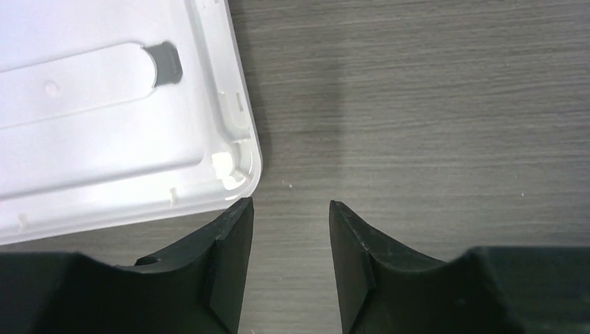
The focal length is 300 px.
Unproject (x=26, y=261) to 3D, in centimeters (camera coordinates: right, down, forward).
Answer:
(-3.1, 1.1, 3.4)

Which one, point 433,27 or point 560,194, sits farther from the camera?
point 560,194

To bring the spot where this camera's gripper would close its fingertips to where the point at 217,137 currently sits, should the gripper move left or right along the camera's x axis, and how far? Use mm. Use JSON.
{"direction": "left", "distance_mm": 53}

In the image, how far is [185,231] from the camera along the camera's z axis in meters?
0.249

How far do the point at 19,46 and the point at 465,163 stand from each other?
33.6 cm

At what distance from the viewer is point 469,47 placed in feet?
0.662

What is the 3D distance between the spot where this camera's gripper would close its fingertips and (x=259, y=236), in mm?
107

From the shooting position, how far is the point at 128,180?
0.232 metres

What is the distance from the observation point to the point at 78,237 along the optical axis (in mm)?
258

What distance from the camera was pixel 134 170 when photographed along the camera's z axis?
9.13 inches

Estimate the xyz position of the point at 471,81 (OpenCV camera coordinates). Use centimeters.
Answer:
(12.2, -6.0, 20.7)

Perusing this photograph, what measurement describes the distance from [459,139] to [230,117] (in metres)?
0.166

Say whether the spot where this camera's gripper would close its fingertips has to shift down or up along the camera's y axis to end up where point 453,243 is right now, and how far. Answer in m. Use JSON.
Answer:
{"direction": "down", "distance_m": 0.042}

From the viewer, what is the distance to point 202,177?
0.742 feet

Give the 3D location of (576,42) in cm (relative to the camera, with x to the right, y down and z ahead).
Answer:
(18.6, -8.3, 19.7)

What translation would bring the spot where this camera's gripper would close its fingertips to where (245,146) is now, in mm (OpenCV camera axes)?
(-32, -34, 68)

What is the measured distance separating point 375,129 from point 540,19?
12.6cm

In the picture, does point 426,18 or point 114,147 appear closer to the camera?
point 426,18

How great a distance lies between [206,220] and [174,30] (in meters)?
0.142

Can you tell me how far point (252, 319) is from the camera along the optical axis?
0.873 ft

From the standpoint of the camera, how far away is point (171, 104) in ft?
0.716

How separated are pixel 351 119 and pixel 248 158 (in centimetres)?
8.0

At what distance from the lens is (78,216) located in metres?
0.240

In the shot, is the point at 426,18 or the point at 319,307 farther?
the point at 319,307

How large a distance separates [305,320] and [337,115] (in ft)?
0.586
